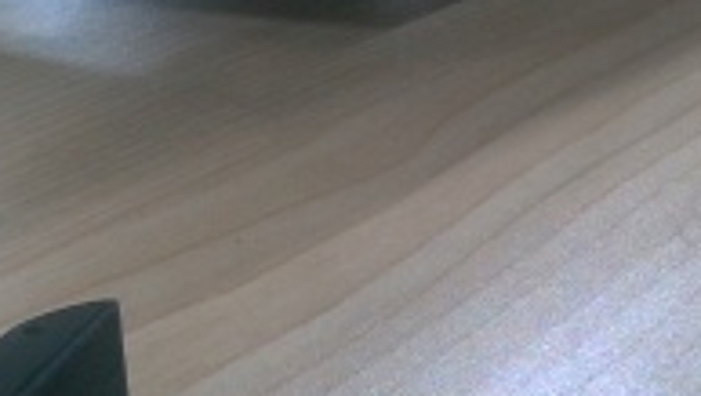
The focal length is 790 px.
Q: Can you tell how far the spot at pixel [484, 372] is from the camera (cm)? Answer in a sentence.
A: The spot at pixel [484, 372] lies at roughly 13.2 cm from the camera.
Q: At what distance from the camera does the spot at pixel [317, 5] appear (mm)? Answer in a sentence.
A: The spot at pixel [317, 5] is at a depth of 214 mm.
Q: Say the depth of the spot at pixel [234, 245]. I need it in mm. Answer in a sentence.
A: The spot at pixel [234, 245] has a depth from the camera of 156 mm.
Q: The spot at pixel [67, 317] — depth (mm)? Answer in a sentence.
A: The distance from the camera to the spot at pixel [67, 317] is 91 mm.
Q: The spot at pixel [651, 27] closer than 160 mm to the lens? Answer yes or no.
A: No.
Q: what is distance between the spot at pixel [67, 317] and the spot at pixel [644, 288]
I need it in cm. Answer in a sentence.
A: distance from the spot at pixel [67, 317] to the spot at pixel [644, 288] is roughly 10.2 cm
